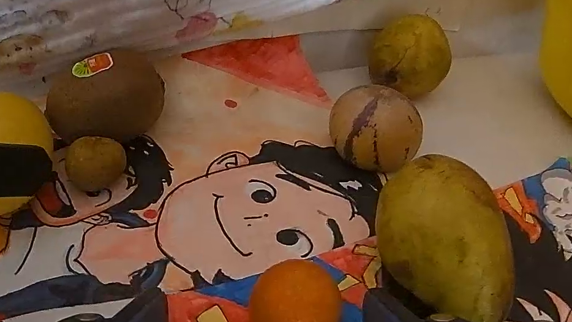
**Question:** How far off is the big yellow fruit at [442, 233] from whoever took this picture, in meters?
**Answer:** It's roughly 0.154 meters from the lens.

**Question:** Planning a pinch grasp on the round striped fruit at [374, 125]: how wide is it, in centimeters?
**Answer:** Around 4.9 centimeters, I'd say.

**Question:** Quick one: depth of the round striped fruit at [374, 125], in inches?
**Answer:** Around 8.6 inches.

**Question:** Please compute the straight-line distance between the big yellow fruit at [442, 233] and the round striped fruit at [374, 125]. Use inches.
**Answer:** Somewhere around 3.2 inches.

